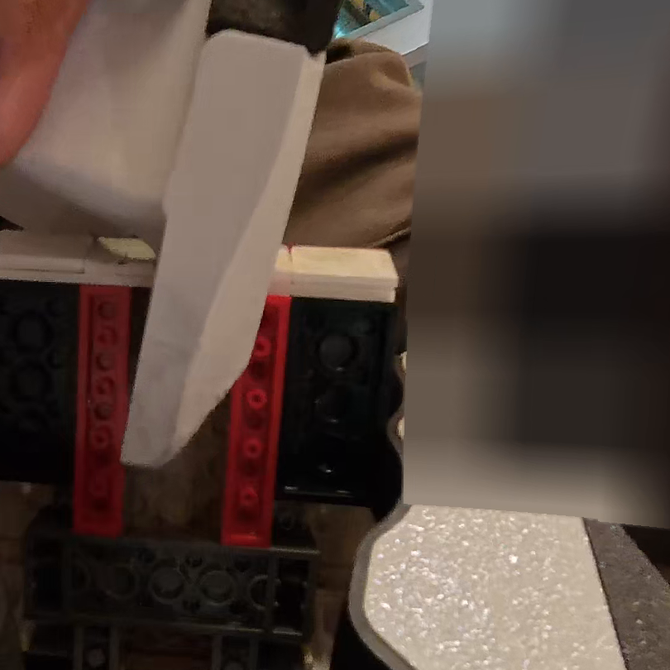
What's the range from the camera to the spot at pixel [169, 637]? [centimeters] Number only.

10.6

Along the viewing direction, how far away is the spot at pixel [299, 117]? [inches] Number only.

3.4

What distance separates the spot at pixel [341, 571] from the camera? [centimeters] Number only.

11.9

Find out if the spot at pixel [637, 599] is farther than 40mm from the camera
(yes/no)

yes

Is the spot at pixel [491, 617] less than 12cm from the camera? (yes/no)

yes

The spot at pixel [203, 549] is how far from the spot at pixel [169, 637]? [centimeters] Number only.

1.9

